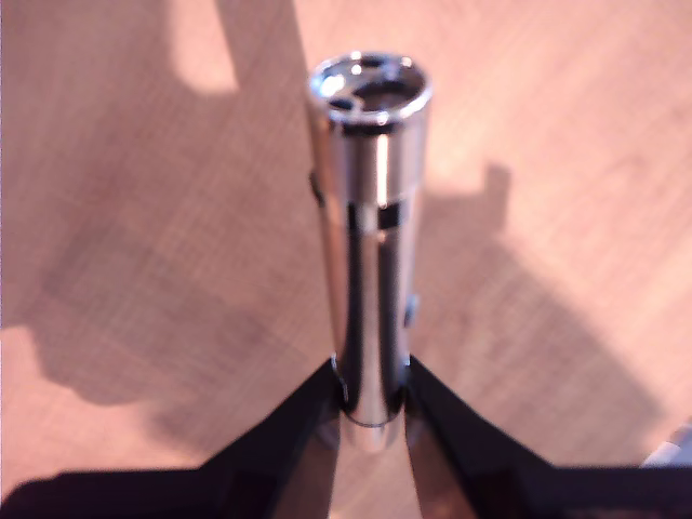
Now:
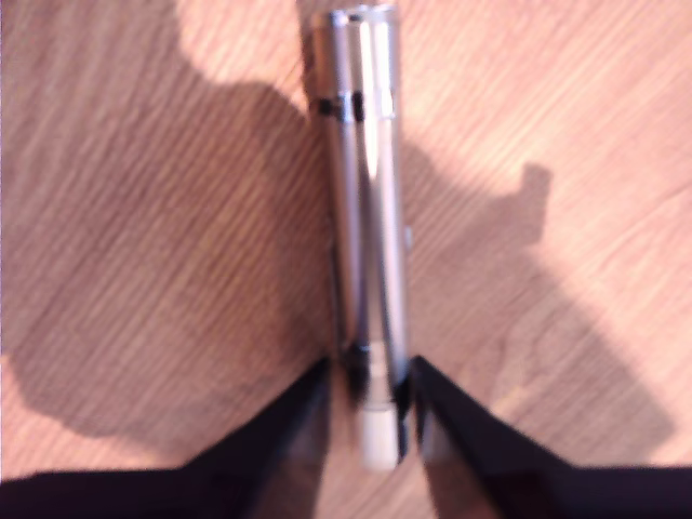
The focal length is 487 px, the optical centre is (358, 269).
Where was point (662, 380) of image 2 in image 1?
[625, 349]
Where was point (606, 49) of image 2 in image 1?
[532, 34]
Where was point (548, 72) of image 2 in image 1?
[479, 59]
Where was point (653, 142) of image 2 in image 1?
[588, 119]
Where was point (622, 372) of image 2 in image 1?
[584, 342]
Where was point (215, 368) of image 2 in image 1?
[193, 345]
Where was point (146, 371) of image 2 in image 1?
[129, 349]
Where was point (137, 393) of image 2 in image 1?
[123, 369]
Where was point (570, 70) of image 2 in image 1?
[500, 56]
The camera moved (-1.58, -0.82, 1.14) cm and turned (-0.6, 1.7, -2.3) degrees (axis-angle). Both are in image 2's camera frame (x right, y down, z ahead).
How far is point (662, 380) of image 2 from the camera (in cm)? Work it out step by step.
Same point in image 1: (625, 349)
Lens distortion: small
Without the rotation = (625, 349) rotated by (0.6, -1.7, 2.3) degrees = (603, 353)
Shift in x = 603 − 662 = -59 px
Pixels from centre = 603 − 358 = 245 px
Depth = (focal length × move right − pixels from centre × move ahead) ÷ shift = (487 × (-1.58) − 245 × 1.14) ÷ (-59) = (-769.46 − 279.3) ÷ (-59) = -1048.76 ÷ (-59) = 17.8 cm
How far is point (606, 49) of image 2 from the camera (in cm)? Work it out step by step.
Same point in image 1: (532, 34)
Lens distortion: small
Without the rotation = (532, 34) rotated by (0.6, -1.7, 2.3) degrees = (526, 37)
Shift in x = 526 − 606 = -80 px
Pixels from centre = 526 − 358 = 168 px
Depth = (focal length × move right − pixels from centre × move ahead) ÷ shift = (487 × (-1.58) − 168 × 1.14) ÷ (-80) = (-769.46 − 191.52) ÷ (-80) = -960.98 ÷ (-80) = 12.0 cm
